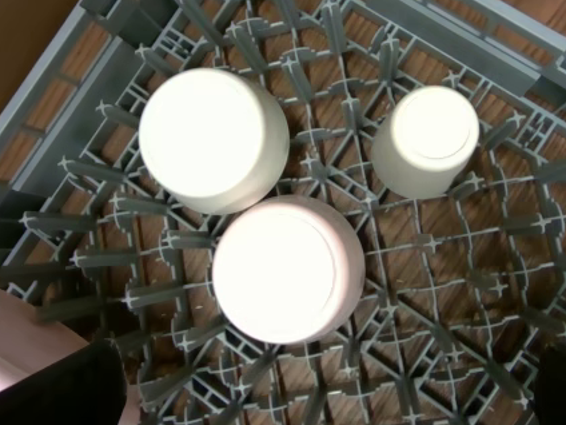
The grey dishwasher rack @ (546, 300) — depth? Roughly 34.3 cm.
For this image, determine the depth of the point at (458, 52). The point at (458, 52) sits about 35.4 cm away.
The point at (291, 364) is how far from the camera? Estimated at 39.0 cm.
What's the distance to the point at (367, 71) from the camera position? About 38.9 cm.
